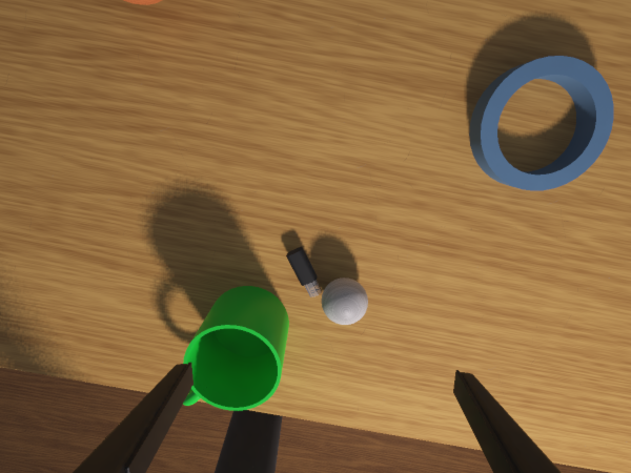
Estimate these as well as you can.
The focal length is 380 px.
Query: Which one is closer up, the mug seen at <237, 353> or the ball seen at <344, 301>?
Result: The ball
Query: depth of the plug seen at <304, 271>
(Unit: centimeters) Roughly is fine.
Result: 35 cm
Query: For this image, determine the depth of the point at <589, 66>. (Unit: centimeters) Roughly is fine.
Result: 30 cm
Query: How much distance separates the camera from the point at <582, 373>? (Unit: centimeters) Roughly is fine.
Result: 39 cm
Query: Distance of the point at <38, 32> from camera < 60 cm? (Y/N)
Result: Y
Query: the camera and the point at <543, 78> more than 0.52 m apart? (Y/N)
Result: N
